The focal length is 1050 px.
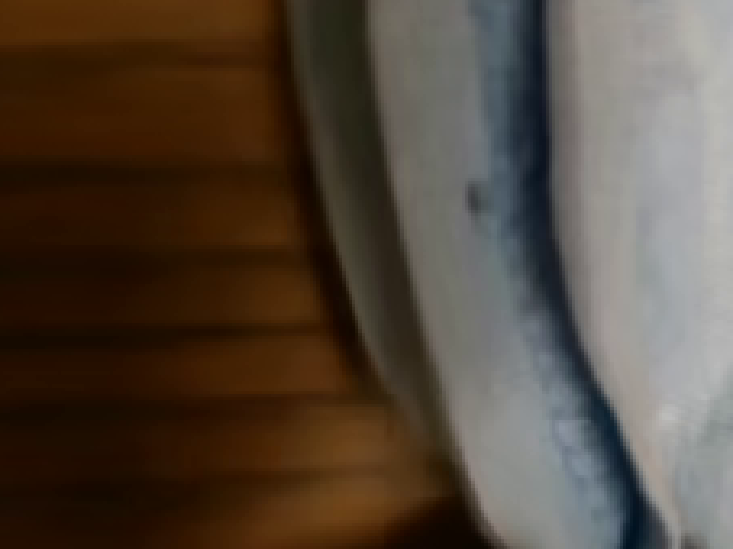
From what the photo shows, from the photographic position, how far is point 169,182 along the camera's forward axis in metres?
0.099

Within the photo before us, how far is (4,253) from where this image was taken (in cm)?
9.9

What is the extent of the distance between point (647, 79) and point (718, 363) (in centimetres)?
2.8

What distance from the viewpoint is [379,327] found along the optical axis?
9.9 cm

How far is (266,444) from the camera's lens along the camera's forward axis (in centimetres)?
10.0

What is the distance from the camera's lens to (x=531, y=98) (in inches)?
3.73

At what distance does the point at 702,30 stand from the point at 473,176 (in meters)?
0.026

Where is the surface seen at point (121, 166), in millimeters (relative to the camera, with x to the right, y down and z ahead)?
(-21, -10, 98)

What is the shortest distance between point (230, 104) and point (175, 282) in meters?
0.017

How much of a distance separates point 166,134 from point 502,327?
0.034 meters

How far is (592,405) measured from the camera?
95mm

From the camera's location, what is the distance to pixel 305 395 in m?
0.100

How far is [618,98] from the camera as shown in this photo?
0.094m

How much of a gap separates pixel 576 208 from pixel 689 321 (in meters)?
0.015

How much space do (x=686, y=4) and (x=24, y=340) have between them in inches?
2.61

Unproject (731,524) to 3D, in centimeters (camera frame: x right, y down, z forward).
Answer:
(3.5, 2.4, 9.7)

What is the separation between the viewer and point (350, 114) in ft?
0.317

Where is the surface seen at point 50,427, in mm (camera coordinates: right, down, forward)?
(-26, 13, 100)
